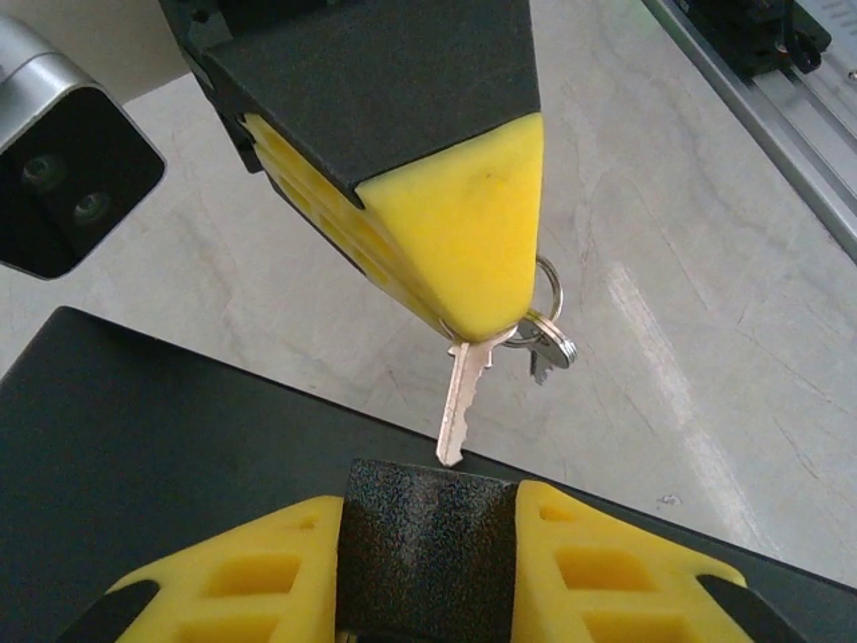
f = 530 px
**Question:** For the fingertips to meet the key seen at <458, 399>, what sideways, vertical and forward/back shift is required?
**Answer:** 6 mm right, 18 mm up, 12 mm forward

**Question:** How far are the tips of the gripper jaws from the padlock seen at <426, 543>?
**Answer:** roughly 8 mm

